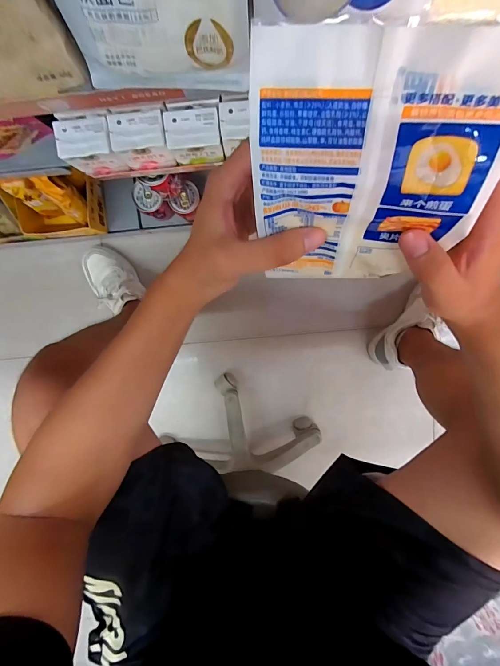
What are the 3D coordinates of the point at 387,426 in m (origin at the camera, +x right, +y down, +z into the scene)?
(0.356, 0.243, 0.864)

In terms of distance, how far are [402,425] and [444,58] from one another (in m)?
0.855

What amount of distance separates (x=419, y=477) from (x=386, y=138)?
0.417 meters

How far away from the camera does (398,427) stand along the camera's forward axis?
0.854 metres

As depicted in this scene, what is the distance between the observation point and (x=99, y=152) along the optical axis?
0.413m

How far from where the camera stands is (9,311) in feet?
3.371

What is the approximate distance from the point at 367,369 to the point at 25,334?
3.465 ft

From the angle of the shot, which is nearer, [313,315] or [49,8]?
[49,8]

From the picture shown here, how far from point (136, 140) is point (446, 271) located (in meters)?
0.381

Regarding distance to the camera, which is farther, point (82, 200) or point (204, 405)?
point (204, 405)

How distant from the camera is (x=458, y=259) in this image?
8.99 inches

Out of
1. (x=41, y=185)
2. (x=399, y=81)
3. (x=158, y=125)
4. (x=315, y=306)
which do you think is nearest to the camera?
(x=399, y=81)

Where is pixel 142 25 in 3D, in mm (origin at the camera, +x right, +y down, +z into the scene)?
(-78, -222, 241)

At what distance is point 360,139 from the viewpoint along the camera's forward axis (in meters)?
0.155

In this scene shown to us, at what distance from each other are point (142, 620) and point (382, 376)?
689 millimetres

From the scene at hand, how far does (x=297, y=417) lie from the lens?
884 mm

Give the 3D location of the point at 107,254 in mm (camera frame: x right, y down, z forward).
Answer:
(-326, -181, 765)

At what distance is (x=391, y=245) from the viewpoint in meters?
0.216

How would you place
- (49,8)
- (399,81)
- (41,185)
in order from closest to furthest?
(399,81) → (49,8) → (41,185)

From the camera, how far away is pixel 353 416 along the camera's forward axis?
34.74 inches

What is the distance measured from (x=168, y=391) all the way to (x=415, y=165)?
80.5cm

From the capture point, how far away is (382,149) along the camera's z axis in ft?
0.509

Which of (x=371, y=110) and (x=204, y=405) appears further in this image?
(x=204, y=405)
